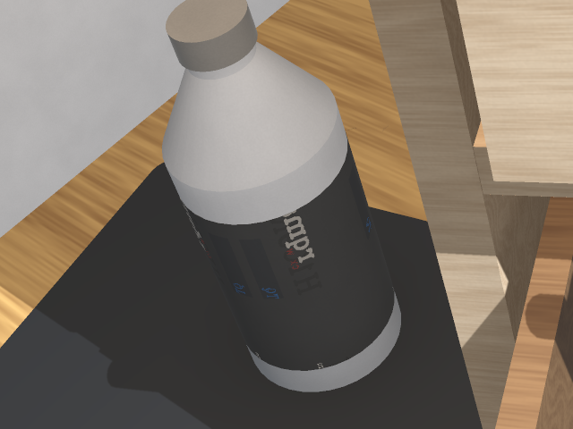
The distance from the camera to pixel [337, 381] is 52.6 centimeters.
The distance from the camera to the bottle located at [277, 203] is 45.4 centimeters.
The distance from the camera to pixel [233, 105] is 44.2 centimeters.
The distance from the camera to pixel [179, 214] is 63.4 centimeters.
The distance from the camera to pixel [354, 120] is 65.4 centimeters.
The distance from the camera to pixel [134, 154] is 68.3 centimeters.
